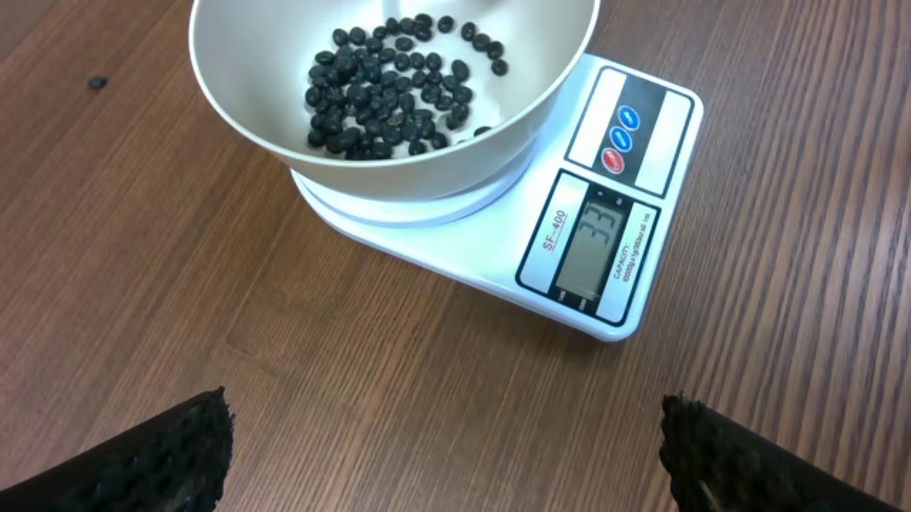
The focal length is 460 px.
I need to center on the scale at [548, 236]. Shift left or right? right
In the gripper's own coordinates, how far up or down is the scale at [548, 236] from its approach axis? It's 20 mm down in the gripper's frame.
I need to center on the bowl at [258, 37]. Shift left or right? left
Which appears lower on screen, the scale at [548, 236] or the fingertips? The fingertips are lower in the picture.
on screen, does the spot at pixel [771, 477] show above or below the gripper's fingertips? In the frame, the spot at pixel [771, 477] is below the gripper's fingertips.
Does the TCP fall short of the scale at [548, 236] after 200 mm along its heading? no
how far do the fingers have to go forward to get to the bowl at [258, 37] 177 mm from the fingertips.
